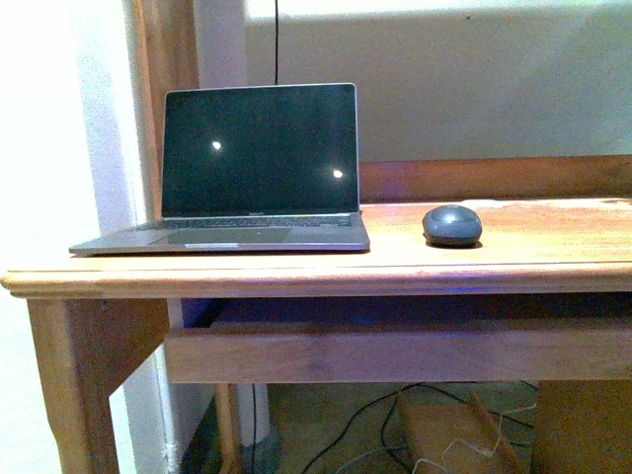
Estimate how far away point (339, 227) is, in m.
0.485
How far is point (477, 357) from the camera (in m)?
0.336
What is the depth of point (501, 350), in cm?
34.9
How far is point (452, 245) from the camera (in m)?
0.400
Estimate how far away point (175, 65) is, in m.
0.740
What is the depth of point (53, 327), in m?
0.382
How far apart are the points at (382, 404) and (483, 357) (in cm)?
104.5
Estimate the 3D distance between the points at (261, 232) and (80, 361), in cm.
24.1
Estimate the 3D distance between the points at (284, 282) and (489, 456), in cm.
89.3
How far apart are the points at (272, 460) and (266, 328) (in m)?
0.909
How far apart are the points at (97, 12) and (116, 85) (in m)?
0.120
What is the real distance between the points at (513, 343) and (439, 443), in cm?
89.4
